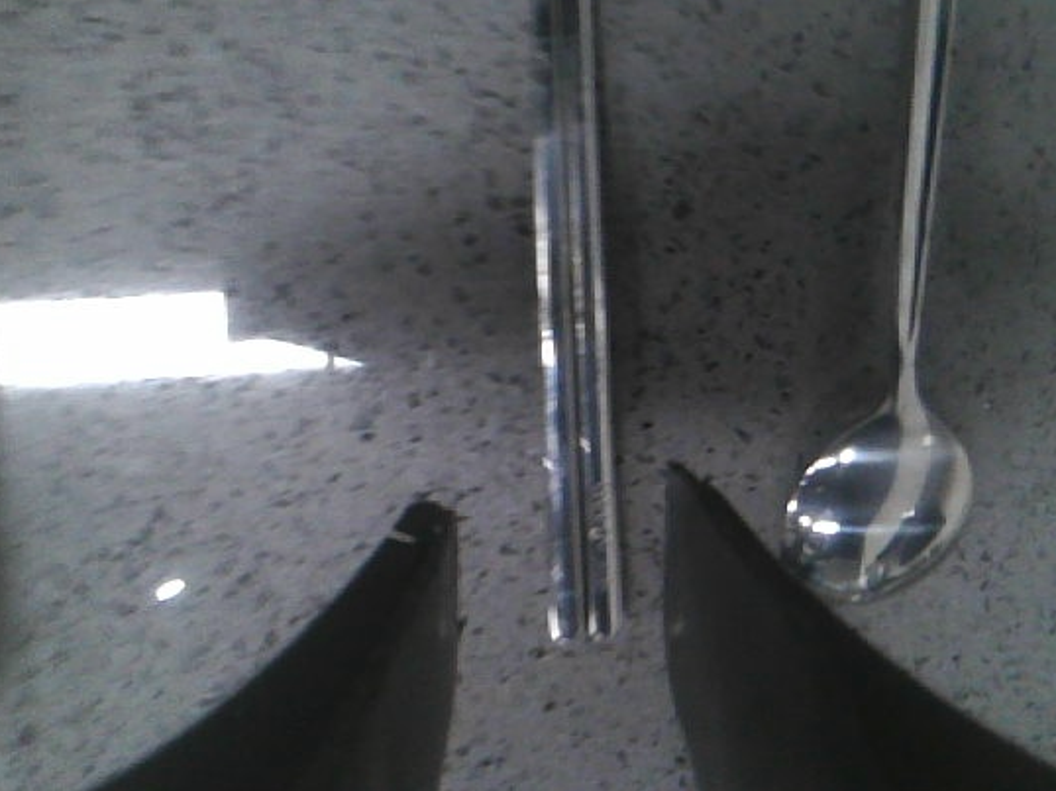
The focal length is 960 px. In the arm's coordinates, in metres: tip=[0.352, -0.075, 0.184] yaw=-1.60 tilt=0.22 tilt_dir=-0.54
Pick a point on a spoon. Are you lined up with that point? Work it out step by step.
Spoon: pixel (878, 505)
Where the gripper would land: (528, 410)
Gap right in the image ≈ 0.071 m
Gap up in the image ≈ -0.023 m
Image right, in the arm's axes = (cos(yaw), sin(yaw)) = (cos(-1.60), sin(-1.60)) = (-0.029, -1.000)
Image up, in the arm's axes = (-sin(yaw), cos(yaw)) = (1.000, -0.029)
Move = gap right × image right + gap up × image up = 0.071 × (-0.029, -1.000) + (-0.023) × (1.000, -0.029) = (-0.025, -0.070) m
New position = tip + move = (0.352, -0.075) + (-0.025, -0.070) = (0.327, -0.145) m
Distance to move = √((-0.025)² + (-0.070)²) = 0.074 m
Lined up (within 0.02 m)? 0.074 ≥ 0.02, so no
